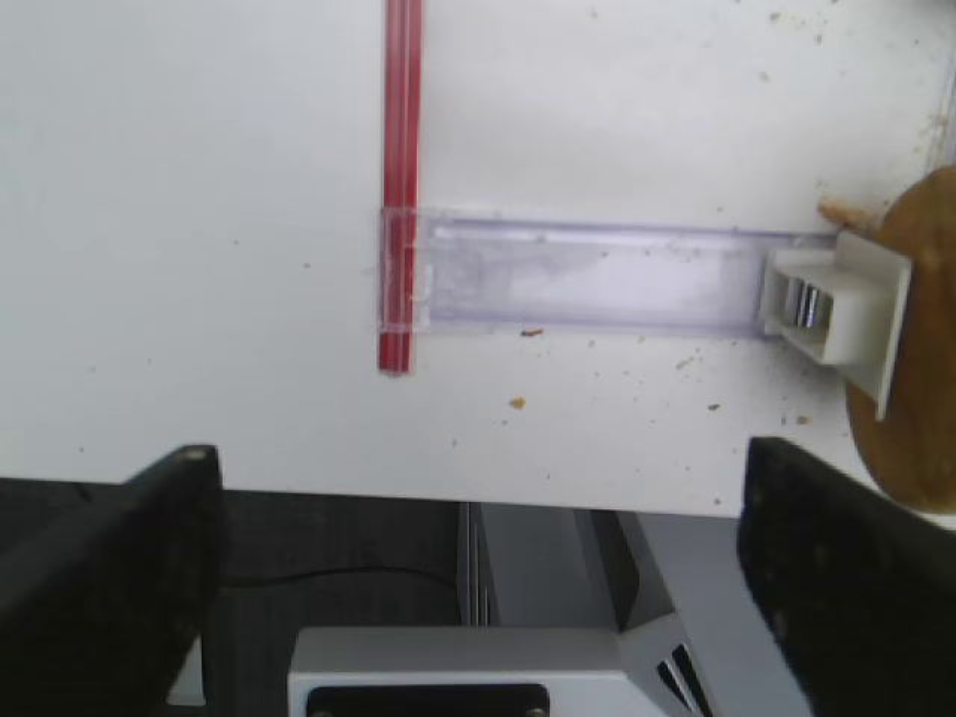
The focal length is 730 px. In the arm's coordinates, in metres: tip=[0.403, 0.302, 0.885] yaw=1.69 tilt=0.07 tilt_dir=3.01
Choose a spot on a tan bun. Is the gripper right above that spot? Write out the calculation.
Tan bun: pixel (917, 342)
Going straight down, the gripper lands at: (472, 299)
Error right in the image ≈ 0.107 m
Error up in the image ≈ 0.004 m
Image right, in the arm's axes = (cos(yaw), sin(yaw)) = (cos(1.69), sin(1.69)) = (-0.119, 0.993)
Image up, in the arm's axes = (-sin(yaw), cos(yaw)) = (-0.993, -0.119)
Move = error right × image right + error up × image up = 0.107 × (-0.119, 0.993) + 0.004 × (-0.993, -0.119) = (-0.017, 0.106) m
Goal = tip + move = (0.403, 0.302) + (-0.017, 0.106) = (0.386, 0.408) m
Length of the move = √((-0.017)² + 0.106²) = 0.107 m
Lined up (within 0.02 m)? 0.107 ≥ 0.02, so no
